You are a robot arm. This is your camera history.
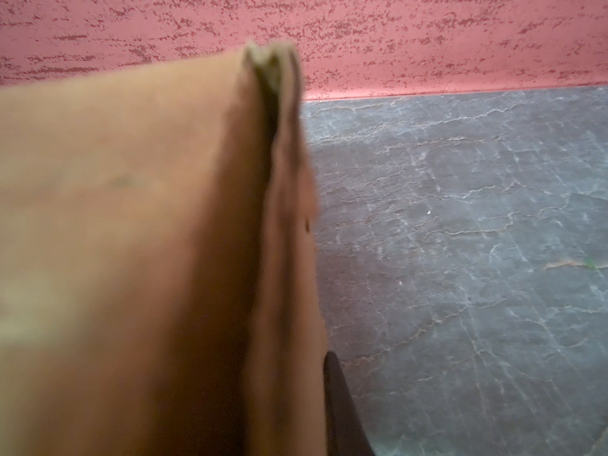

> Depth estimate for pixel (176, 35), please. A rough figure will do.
Around 10 inches.
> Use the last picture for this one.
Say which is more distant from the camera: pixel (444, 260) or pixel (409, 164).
Pixel (409, 164).
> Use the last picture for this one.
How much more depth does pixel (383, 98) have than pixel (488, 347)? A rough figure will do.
Around 5 inches.
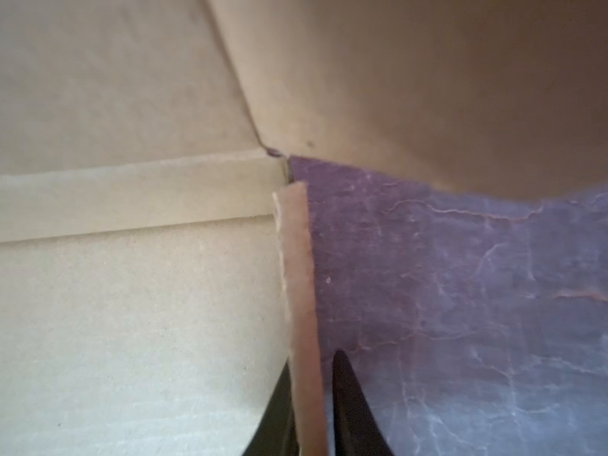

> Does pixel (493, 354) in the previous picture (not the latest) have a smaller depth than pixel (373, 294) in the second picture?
No.
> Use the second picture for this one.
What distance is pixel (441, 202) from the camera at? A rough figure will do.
Around 4 inches.
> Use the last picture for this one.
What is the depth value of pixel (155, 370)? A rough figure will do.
Around 4 inches.
